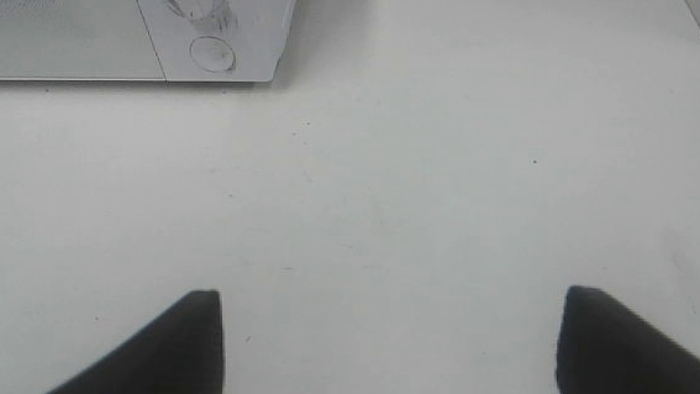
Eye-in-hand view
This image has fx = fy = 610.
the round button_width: 36mm
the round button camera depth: 512mm
